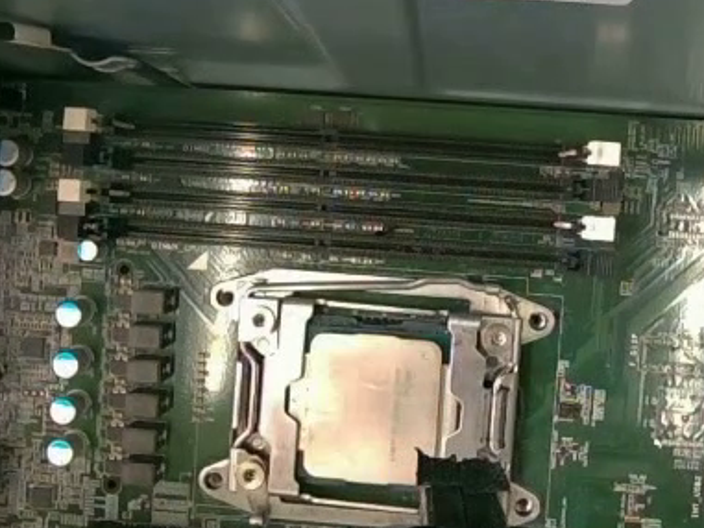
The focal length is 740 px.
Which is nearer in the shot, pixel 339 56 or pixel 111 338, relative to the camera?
pixel 339 56

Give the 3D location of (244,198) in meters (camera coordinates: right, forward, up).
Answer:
(-0.032, 0.227, 0.020)

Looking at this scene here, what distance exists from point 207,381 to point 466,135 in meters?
0.110

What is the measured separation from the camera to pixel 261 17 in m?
0.152

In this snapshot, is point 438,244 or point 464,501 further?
point 438,244

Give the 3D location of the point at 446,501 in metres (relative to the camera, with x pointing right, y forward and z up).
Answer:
(0.018, 0.141, -0.045)

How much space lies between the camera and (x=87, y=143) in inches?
8.52

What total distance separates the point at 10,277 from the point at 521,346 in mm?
161

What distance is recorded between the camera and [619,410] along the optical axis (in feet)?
0.720

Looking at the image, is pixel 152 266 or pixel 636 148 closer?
pixel 636 148

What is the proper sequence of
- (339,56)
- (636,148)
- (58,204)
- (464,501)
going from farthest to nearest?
(58,204), (636,148), (339,56), (464,501)

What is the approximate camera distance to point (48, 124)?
23.4 centimetres

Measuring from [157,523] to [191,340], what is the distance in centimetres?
5.8

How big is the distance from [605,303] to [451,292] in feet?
0.153

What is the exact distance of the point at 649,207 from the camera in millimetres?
214

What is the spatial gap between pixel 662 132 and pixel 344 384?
0.122 metres

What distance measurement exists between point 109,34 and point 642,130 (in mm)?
151

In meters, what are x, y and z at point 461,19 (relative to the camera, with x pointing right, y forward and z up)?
(0.021, 0.135, 0.047)

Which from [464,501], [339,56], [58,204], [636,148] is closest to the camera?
[464,501]

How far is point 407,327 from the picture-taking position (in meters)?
0.221

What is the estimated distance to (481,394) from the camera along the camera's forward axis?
0.711 ft

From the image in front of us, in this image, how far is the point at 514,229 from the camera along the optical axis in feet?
0.710

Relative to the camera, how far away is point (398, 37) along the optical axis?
0.152m
